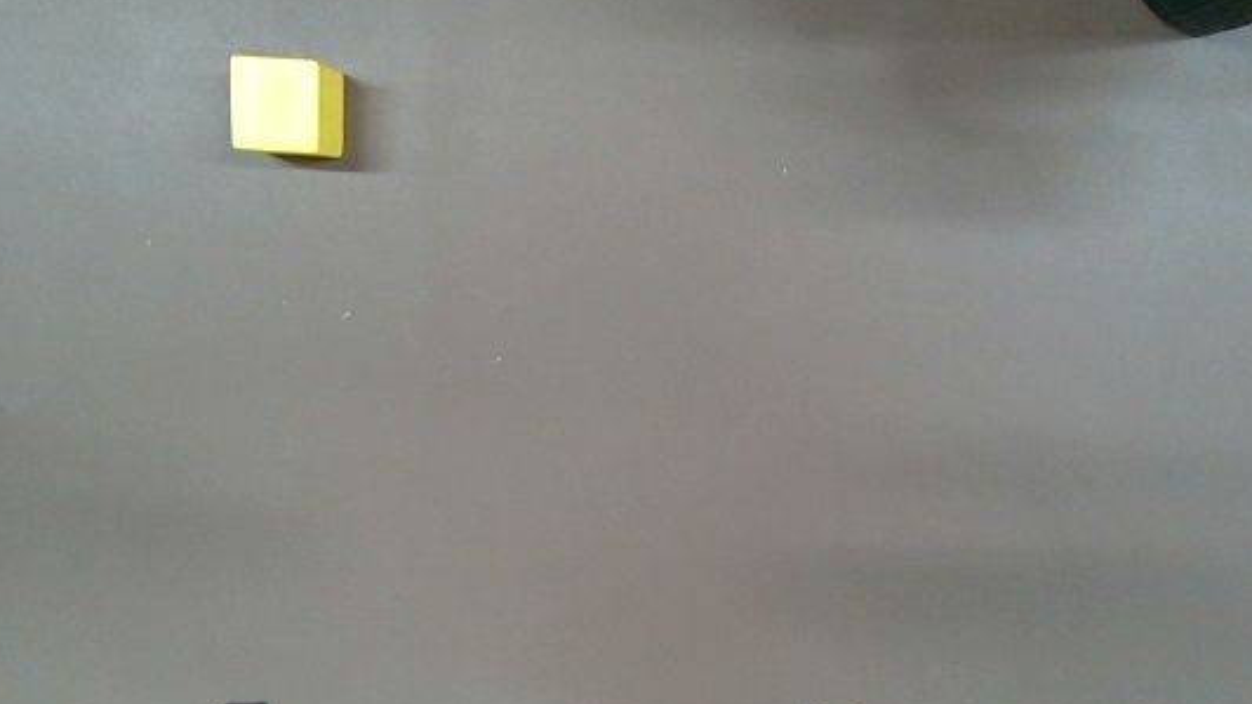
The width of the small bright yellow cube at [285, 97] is 0.062 meters.
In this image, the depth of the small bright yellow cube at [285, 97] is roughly 0.500 meters.
